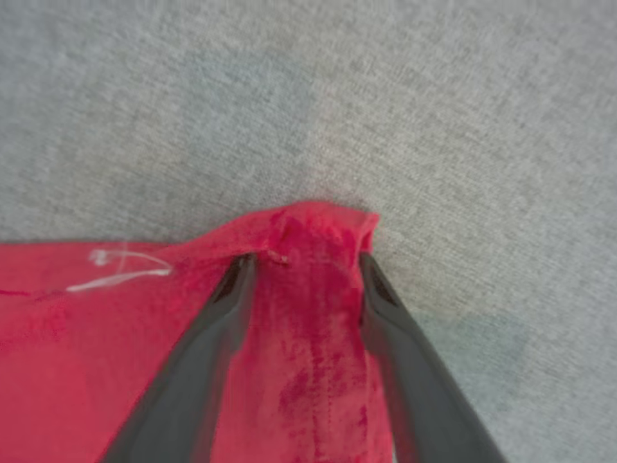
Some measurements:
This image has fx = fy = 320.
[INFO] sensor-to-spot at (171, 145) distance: 0.093 metres.
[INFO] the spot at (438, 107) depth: 0.096 metres.
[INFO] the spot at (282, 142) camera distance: 0.097 metres.
